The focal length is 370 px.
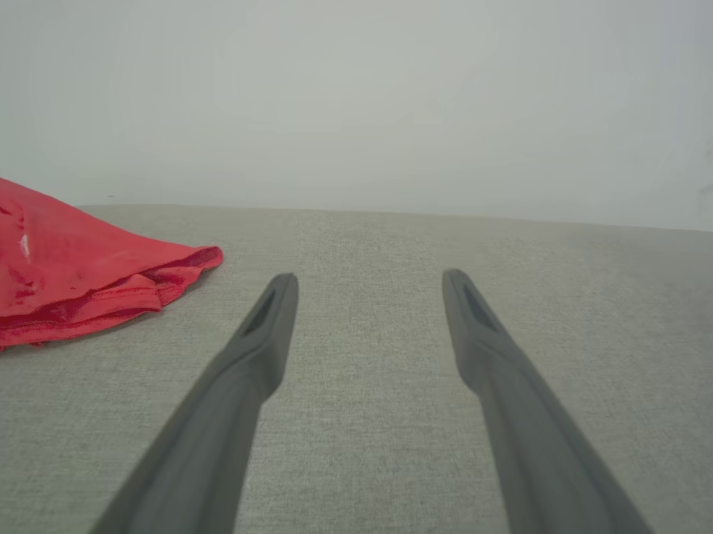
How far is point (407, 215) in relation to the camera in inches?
18.18

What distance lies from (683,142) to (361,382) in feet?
2.53

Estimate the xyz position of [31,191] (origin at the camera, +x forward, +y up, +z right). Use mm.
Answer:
(350, 70, -300)

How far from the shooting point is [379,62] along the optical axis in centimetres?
53.8

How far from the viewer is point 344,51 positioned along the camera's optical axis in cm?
53.1

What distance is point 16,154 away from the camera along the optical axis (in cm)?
60.3

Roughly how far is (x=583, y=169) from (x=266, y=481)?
69.9 cm

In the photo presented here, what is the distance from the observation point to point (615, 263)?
0.38 m

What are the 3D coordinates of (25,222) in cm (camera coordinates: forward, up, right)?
(28.9, 3.4, -25.2)

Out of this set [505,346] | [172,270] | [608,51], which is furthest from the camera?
[608,51]

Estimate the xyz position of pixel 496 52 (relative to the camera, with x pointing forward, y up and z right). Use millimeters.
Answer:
(531, 331, 214)

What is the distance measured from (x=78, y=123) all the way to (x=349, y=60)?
0.43 m

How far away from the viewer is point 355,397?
0.731ft

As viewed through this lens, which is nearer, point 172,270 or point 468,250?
point 172,270

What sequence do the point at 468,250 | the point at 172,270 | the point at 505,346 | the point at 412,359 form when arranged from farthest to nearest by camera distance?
the point at 468,250
the point at 172,270
the point at 412,359
the point at 505,346

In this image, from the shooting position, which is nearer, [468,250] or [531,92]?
[468,250]

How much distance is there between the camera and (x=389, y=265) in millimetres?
347

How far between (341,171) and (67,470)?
52.2 cm

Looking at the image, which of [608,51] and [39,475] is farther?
[608,51]

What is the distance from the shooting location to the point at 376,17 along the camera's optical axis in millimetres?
509

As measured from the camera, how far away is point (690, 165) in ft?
2.06

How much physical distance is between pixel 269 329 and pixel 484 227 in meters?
0.40

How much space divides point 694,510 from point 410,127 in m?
0.56
